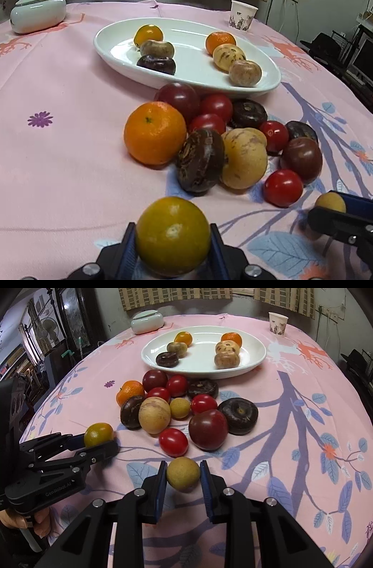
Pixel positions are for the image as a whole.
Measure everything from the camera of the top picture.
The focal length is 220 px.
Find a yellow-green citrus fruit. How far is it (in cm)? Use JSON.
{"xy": [172, 236], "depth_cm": 9.4}
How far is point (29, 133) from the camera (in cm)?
15.9
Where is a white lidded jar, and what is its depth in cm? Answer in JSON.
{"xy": [38, 11], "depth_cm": 30.2}
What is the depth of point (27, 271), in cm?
9.5
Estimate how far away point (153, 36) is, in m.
0.26
